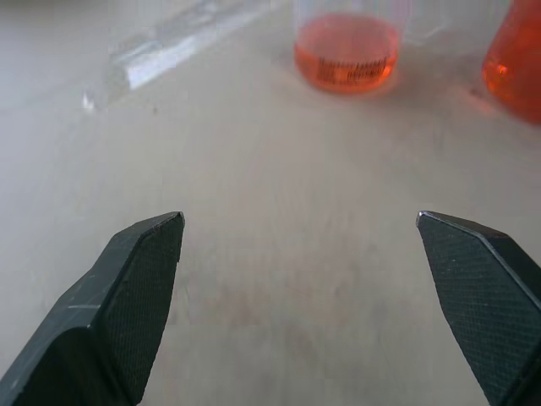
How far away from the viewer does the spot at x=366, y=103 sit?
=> 200 millimetres
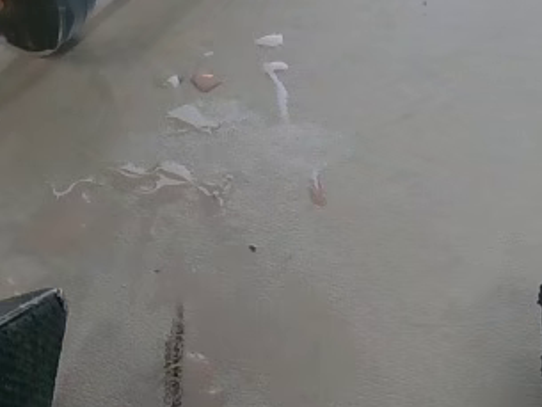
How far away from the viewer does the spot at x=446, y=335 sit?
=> 111 millimetres
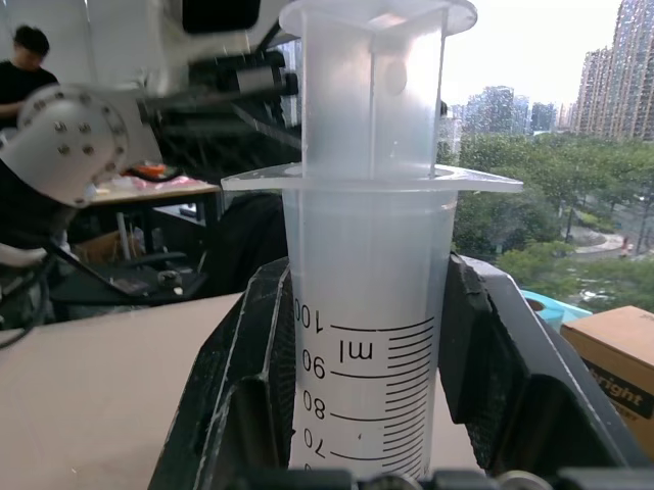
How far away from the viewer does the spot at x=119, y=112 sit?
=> 220 millimetres
